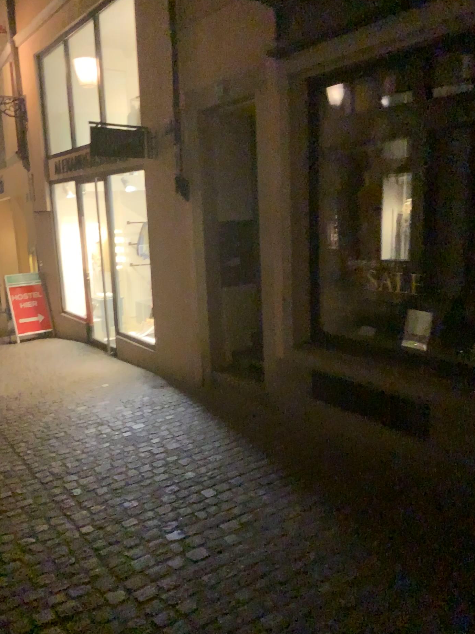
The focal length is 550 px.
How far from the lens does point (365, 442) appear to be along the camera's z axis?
3.95 metres

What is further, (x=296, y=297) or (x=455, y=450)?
(x=296, y=297)

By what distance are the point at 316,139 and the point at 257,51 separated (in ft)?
2.79

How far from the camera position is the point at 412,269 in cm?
414

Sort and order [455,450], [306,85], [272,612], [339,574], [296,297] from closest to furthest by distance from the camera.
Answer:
[272,612] → [339,574] → [455,450] → [306,85] → [296,297]

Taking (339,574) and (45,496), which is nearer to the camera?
(339,574)

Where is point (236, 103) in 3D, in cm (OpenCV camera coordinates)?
(-1, -183, 469)

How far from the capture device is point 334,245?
4.60 m

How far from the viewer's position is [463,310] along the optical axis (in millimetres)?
3809

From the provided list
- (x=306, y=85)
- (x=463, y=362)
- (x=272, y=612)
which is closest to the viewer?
(x=272, y=612)

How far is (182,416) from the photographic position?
4.90 meters

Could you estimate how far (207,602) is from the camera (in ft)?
7.96

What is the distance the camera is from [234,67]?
14.9 ft

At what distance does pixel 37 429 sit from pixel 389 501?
121 inches

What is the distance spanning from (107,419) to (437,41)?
3.87 meters

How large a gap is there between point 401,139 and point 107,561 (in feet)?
10.3

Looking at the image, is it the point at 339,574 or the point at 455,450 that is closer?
the point at 339,574

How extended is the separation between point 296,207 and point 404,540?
2.55 m

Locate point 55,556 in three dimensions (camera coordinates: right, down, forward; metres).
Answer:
(-0.94, 1.23, 2.86)

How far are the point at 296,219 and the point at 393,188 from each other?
0.77 meters

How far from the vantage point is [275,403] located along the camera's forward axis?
4.88m

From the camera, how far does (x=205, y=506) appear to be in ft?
10.7

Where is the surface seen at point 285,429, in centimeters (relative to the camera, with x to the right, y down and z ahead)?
(38, 90, 441)
